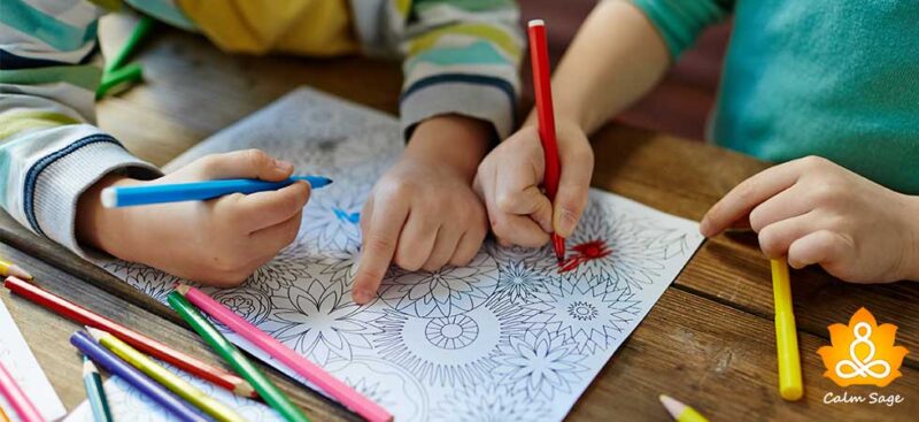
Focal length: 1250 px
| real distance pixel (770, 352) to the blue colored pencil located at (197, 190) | 13.9 in |
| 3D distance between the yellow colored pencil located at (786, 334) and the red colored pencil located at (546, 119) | 8.0 in |
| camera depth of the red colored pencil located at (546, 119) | 31.9 in |
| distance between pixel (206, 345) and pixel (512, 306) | 7.4 in |
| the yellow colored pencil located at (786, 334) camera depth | 29.1 in |
